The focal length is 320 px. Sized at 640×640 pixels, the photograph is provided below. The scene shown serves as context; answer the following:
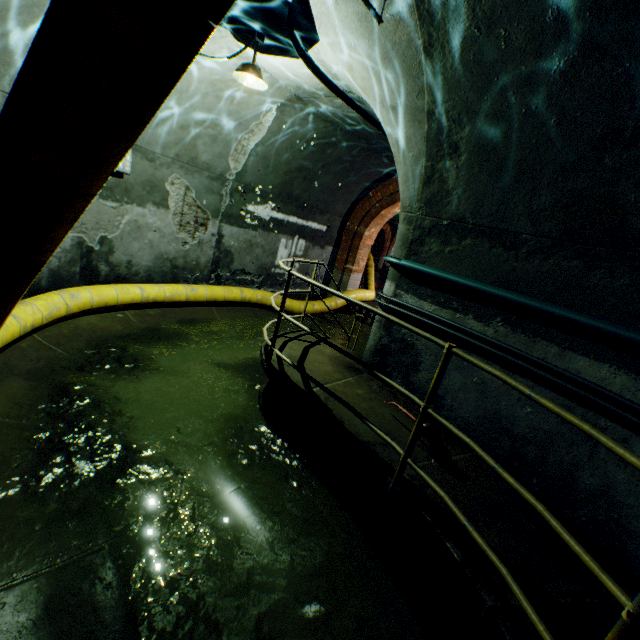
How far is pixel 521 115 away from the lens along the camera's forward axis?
2.75 m

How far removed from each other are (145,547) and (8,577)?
82 centimetres

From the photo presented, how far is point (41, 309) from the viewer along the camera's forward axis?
4336 mm

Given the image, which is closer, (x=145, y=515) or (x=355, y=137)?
(x=145, y=515)

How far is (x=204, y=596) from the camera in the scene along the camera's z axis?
2385mm

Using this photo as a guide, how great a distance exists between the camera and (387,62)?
321 cm

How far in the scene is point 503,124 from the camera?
9.48 feet

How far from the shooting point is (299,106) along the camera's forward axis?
5.93 m

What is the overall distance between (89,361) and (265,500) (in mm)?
3236

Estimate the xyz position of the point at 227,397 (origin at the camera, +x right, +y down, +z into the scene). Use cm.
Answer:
(-141, 118, 489)

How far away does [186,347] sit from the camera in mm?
6023

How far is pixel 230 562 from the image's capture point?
266 centimetres

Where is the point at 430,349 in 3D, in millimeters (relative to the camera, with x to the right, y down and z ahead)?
(1368, 365, 3963)

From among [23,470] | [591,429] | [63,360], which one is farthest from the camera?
[63,360]

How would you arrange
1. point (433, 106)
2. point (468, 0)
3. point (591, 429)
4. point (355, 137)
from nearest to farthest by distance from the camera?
point (591, 429) → point (468, 0) → point (433, 106) → point (355, 137)

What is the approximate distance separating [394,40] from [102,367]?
17.1 ft

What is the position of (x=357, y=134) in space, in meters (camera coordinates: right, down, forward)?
(0.77, -3.80, 6.55)

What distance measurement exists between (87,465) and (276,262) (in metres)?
6.73

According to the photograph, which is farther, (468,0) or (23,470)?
(23,470)

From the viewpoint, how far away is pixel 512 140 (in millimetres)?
2906

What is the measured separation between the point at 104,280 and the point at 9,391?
2729 millimetres

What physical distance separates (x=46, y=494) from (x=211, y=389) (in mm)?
2429

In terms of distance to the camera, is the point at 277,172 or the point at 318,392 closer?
the point at 318,392
